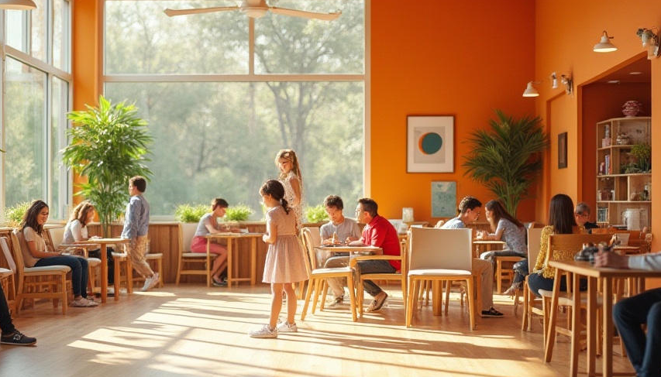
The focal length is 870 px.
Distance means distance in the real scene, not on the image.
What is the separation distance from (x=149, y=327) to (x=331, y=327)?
1.61 metres

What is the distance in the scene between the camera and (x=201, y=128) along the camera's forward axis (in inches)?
501

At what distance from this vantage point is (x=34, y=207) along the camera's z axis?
28.1 feet

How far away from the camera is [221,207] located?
11612 mm

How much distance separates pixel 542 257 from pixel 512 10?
272 inches

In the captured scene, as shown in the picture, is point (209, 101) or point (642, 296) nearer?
point (642, 296)

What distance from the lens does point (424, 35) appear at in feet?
41.4

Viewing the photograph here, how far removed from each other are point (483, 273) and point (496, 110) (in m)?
4.55

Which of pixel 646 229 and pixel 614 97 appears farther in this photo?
pixel 614 97

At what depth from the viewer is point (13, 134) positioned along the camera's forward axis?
10.3 meters

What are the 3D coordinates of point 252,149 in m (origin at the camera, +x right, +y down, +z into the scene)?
(-1.16, -0.57, 12.76)

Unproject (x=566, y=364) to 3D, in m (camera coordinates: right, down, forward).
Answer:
(1.59, 1.19, 5.94)

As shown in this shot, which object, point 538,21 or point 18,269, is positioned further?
point 538,21

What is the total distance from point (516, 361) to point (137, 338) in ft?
9.77

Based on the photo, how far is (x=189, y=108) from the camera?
1269 cm

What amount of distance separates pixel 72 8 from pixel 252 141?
3.24 metres

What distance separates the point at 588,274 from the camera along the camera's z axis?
193 inches

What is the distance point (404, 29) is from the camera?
12615mm

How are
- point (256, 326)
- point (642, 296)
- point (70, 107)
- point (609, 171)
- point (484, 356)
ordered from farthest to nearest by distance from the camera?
point (70, 107) > point (609, 171) > point (256, 326) > point (484, 356) > point (642, 296)

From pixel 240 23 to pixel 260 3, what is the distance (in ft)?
15.3

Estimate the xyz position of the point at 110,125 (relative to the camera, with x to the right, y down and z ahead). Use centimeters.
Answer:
(-288, -82, 1118)

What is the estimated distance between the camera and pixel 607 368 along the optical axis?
4.75m

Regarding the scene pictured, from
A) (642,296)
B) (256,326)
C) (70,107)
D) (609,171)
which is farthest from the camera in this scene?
(70,107)
